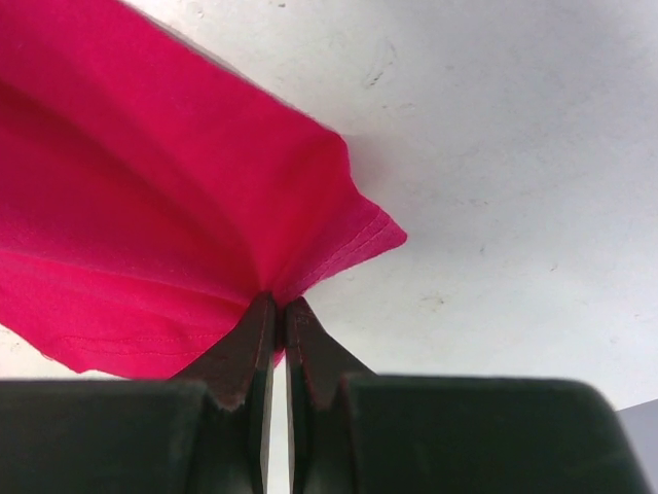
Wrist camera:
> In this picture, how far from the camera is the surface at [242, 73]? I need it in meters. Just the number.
0.111
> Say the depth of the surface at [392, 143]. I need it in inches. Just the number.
5.1
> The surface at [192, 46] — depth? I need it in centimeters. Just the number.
10.5
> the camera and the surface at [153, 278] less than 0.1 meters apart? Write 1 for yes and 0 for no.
0
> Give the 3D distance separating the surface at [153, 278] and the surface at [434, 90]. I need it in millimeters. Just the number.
102
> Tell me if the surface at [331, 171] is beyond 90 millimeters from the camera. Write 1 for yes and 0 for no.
1
